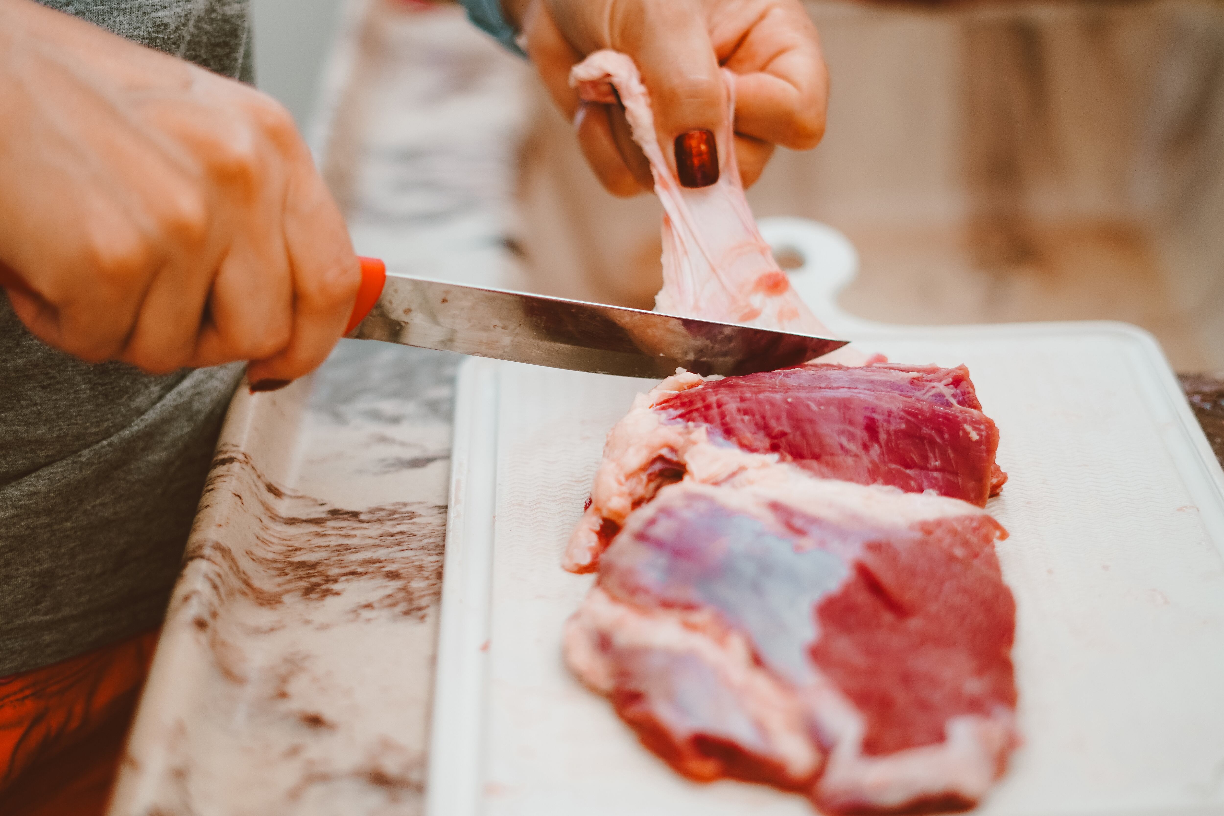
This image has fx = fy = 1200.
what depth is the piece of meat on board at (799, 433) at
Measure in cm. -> That's 38.6 cm.
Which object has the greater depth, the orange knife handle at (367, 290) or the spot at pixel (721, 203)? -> Farther: the spot at pixel (721, 203)
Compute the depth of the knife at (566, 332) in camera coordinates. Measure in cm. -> Maybe 40.9 cm.
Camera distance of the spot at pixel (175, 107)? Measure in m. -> Looks like 0.314 m.
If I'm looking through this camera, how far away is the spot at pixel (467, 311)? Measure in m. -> 0.400 m.
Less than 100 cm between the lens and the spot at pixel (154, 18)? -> yes
